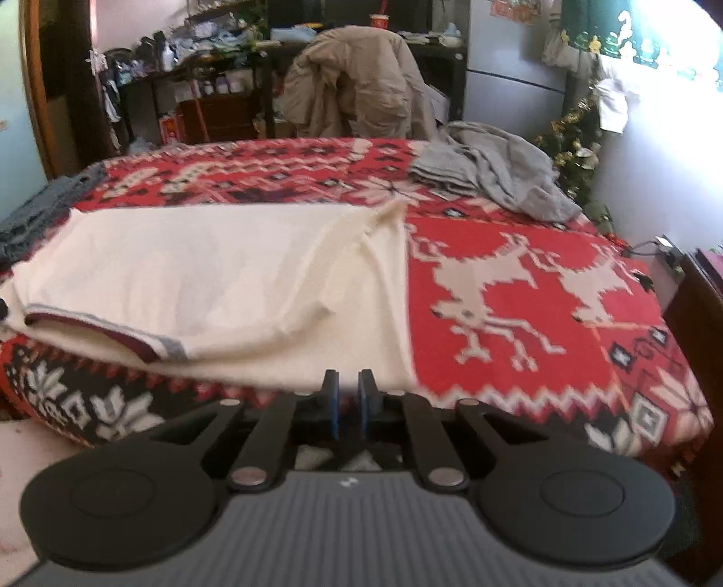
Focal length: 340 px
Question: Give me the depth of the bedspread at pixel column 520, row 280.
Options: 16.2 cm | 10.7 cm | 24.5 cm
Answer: 24.5 cm

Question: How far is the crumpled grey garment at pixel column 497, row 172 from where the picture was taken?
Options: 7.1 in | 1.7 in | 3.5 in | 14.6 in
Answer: 14.6 in

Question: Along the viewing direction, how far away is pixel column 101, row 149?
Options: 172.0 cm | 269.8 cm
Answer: 172.0 cm

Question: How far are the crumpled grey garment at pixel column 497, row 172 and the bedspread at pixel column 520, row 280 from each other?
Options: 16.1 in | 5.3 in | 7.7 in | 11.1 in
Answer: 7.7 in

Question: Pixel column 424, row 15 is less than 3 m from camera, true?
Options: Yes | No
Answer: Yes

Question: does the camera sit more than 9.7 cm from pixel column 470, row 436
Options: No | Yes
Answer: No

